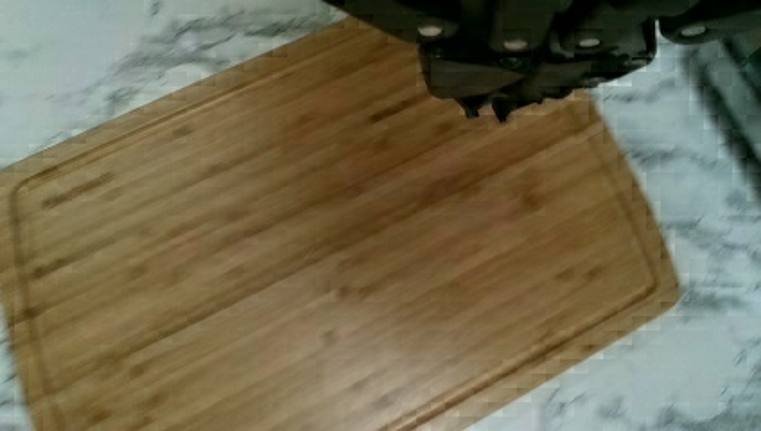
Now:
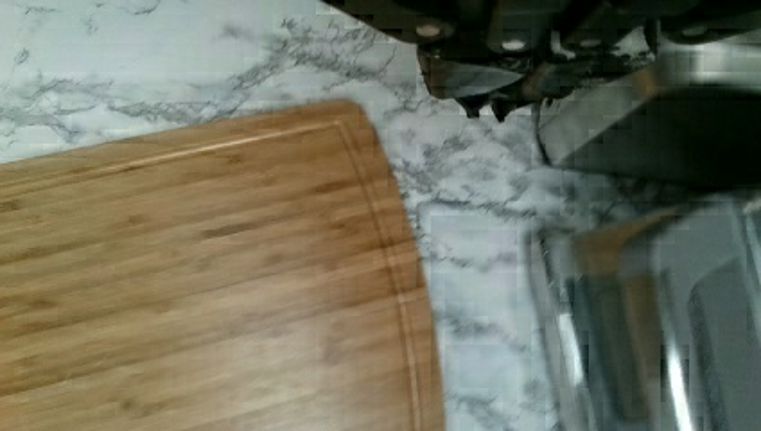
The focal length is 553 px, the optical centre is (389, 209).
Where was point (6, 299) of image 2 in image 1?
[201, 217]
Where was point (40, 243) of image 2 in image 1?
[220, 159]
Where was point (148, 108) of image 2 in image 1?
[281, 27]
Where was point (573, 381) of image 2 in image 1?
out of view
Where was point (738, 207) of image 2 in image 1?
out of view
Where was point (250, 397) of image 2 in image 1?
[463, 259]
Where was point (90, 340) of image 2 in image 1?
[293, 237]
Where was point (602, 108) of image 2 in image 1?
out of view
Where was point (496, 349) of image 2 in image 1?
[687, 171]
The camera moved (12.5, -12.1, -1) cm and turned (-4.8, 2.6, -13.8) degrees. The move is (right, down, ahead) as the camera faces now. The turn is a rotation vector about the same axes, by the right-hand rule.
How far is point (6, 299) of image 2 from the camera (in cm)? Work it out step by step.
Match in image 1: (201, 217)
Lens distortion: small
Corrected for the turn = (201, 217) rotated by (4.8, -2.6, 13.8) degrees = (181, 122)
Parallax in y = 122 - 299 = -177 px
Pixels from centre = 122 - 209 = -87 px
Depth = (focal length * move down - pixels from centre * move ahead) / parallax = (553 * (-12.1) - (-87) * (-1)) / (-177) = (-6691.3 - 87) / (-177) = -6778.3 / (-177) = 38.3 cm
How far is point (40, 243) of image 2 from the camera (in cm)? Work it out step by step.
Match in image 1: (220, 159)
Lens distortion: small
Corrected for the turn = (220, 159) rotated by (4.8, -2.6, 13.8) degrees = (213, 68)
Parallax in y = 68 - 243 = -175 px
Pixels from centre = 68 - 209 = -141 px
Depth = (focal length * move down - pixels from centre * move ahead) / parallax = (553 * (-12.1) - (-141) * (-1)) / (-175) = (-6691.3 - 141) / (-175) = -6832.3 / (-175) = 39.0 cm
